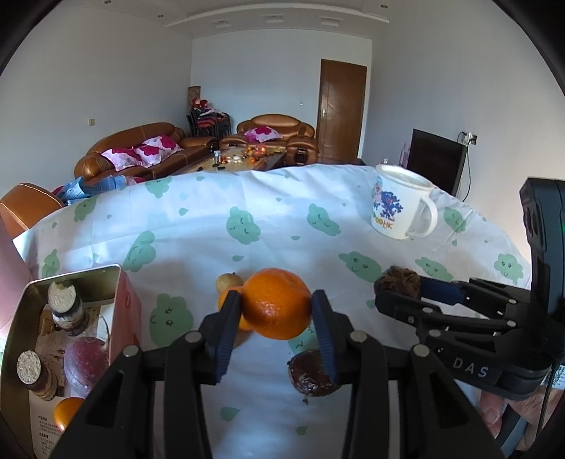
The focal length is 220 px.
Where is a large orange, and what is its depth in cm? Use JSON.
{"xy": [275, 306], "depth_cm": 11.0}
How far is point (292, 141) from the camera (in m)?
3.08
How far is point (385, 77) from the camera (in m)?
2.31
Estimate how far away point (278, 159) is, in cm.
200.0
